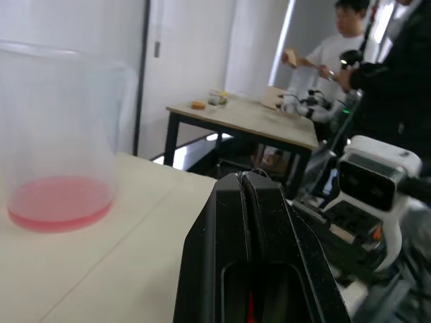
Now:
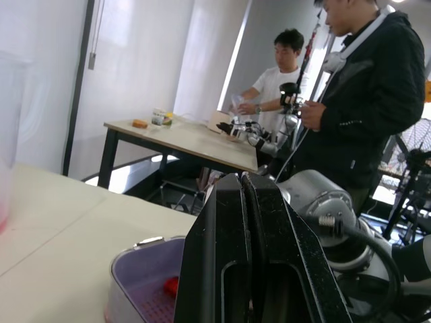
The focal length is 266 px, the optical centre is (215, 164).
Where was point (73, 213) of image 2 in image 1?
[158, 189]
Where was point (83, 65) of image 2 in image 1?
[145, 54]
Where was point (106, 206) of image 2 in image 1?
[184, 183]
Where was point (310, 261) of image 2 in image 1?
on the gripper
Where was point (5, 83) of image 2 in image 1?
[112, 83]
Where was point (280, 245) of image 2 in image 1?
on the gripper
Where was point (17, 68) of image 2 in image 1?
[119, 69]
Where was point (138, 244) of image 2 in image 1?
hidden
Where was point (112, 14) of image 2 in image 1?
[166, 0]
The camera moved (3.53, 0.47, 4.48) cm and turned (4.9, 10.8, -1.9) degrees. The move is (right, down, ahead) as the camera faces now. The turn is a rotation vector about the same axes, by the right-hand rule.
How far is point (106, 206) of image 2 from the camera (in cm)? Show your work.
Match in image 1: (184, 183)
Lens distortion: small
Without the rotation = (184, 183) rotated by (-4.9, -10.8, 1.9) degrees = (130, 205)
Shift in x = 130 - 106 = 24 px
Pixels from centre = 130 - 215 = -85 px
Depth = (focal length * move right - pixels from centre * move ahead) / shift = (266 * 3.53 - (-85) * 4.48) / 24 = (938.98 - (-380.8)) / 24 = 1319.78 / 24 = 55.0 cm
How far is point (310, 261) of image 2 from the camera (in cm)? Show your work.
Match in image 1: it moves with the camera, so can't triangulate
Estimated depth ≈ 6.0 cm
